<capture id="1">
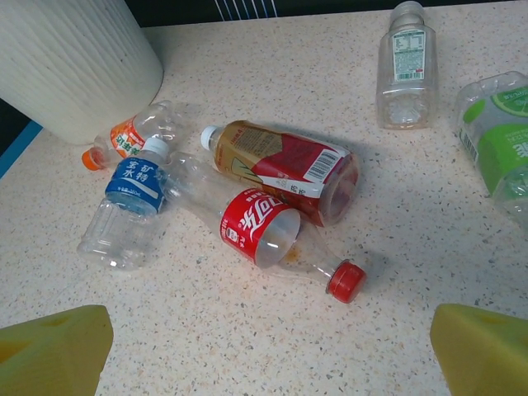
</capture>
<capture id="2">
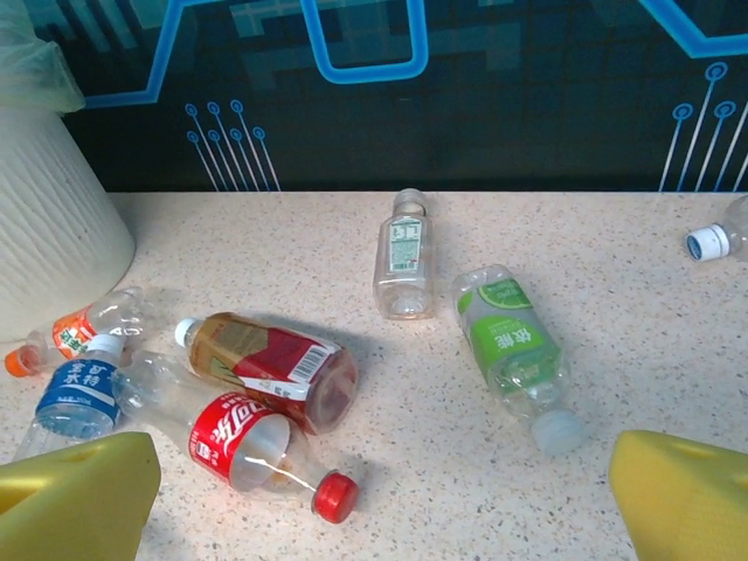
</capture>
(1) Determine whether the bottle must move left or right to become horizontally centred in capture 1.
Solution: left
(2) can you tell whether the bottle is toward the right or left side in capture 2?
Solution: left
